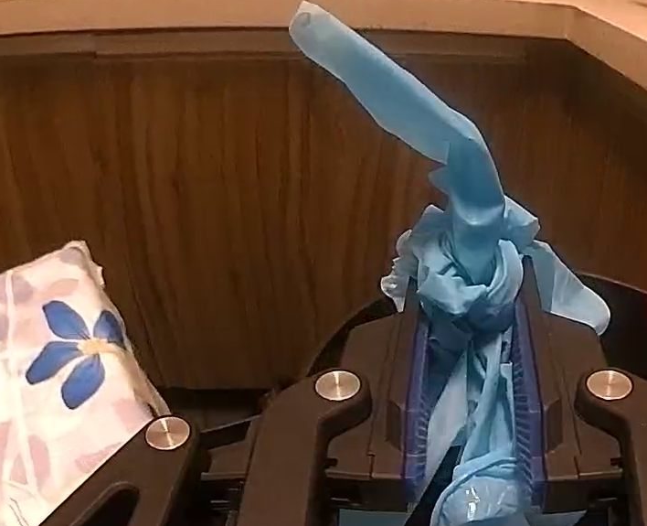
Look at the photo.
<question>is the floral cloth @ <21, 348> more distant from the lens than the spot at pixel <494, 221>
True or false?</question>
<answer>true</answer>
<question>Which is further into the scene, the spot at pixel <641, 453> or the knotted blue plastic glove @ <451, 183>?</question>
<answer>Probably the knotted blue plastic glove @ <451, 183>.</answer>
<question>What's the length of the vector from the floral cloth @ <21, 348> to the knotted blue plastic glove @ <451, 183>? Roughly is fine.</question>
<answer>About 0.37 meters, straight-line.</answer>
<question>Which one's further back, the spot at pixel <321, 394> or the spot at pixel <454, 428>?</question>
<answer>It would be the spot at pixel <454, 428>.</answer>
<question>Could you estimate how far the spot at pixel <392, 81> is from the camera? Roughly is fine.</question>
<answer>The depth is 0.10 meters.</answer>
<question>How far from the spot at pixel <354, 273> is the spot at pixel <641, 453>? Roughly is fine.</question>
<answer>About 0.82 meters.</answer>
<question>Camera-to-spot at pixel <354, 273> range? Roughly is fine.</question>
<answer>The spot at pixel <354, 273> sits about 0.88 meters away.</answer>
